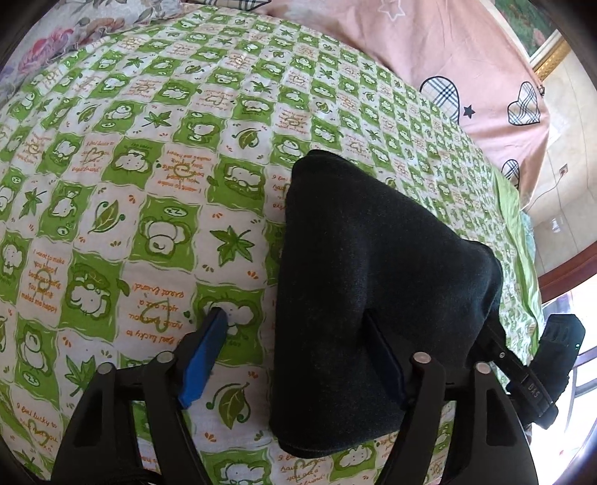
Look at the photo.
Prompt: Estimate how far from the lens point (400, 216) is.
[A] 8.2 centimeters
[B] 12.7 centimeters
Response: [B]

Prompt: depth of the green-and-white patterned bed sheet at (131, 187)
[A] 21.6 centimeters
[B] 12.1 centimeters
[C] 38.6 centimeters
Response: [B]

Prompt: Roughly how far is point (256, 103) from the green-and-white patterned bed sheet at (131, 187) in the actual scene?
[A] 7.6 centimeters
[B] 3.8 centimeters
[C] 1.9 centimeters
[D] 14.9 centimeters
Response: [D]

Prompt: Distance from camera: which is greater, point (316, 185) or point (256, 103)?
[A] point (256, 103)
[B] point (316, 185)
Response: [A]

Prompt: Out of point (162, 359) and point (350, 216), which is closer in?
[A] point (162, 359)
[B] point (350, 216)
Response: [A]

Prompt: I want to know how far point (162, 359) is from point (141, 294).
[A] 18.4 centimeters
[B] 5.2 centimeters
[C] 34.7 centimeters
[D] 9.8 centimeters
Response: [B]

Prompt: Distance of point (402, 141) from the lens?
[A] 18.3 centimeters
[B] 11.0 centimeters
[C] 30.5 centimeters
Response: [C]

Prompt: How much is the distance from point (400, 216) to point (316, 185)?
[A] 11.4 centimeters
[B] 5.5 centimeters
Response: [B]

